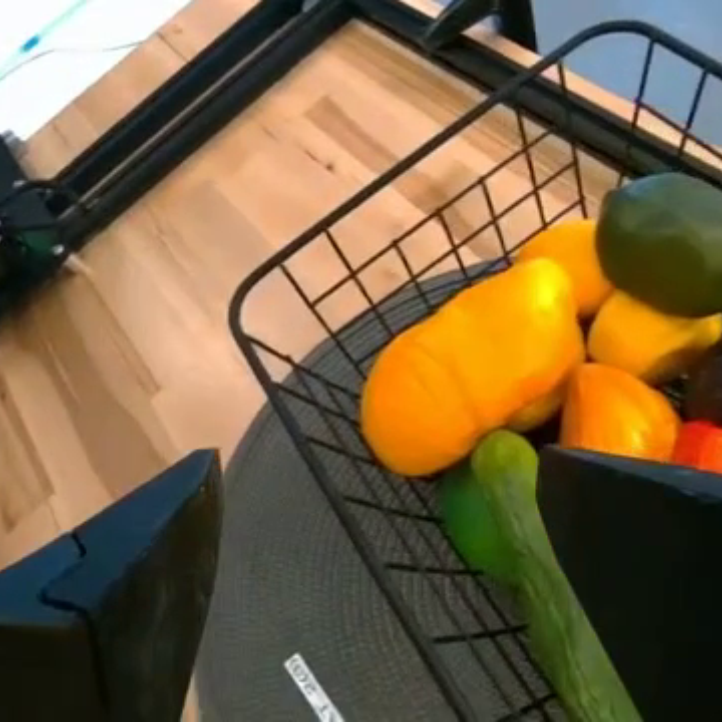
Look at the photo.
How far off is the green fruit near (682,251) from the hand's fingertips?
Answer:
About 22 cm
